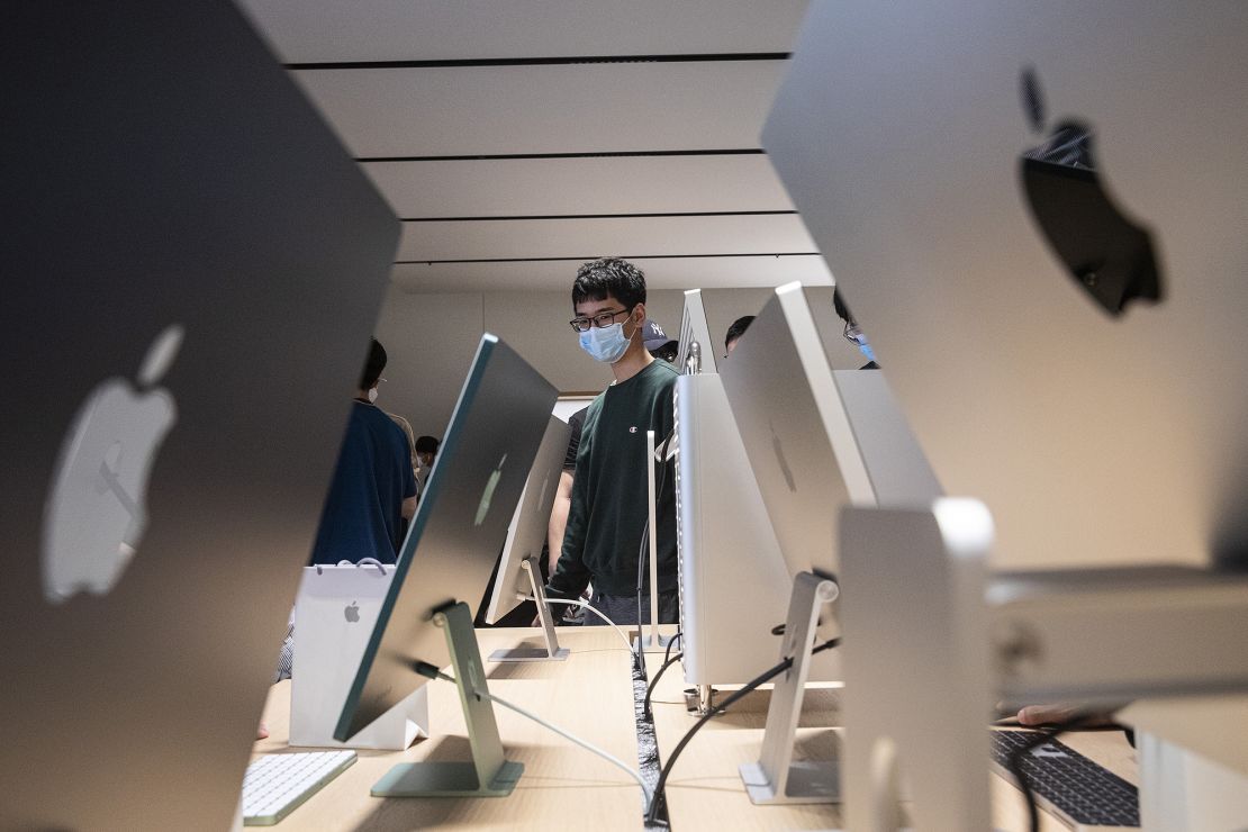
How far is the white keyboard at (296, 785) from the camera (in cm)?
96.5
